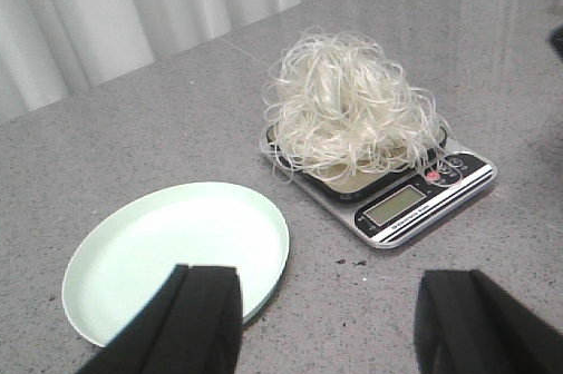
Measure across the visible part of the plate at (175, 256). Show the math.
Physical span ~ 18.5 cm
Edges: (62, 278), (290, 241)
Span in pixels = sqrt((290 - 62)**2 + (278 - 241)**2) = 231 px
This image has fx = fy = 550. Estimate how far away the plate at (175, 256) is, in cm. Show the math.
Distance from the camera = focal length * physical span / span in pixels = 550 * 18.5 / 231 = 44.0 cm
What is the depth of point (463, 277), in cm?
11.0
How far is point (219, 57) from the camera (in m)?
0.780
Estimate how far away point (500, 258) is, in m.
0.440
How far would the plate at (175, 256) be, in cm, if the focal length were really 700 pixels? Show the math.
Distance from the camera = focal length * physical span / span in pixels = 700 * 18.5 / 231 = 56.1 cm
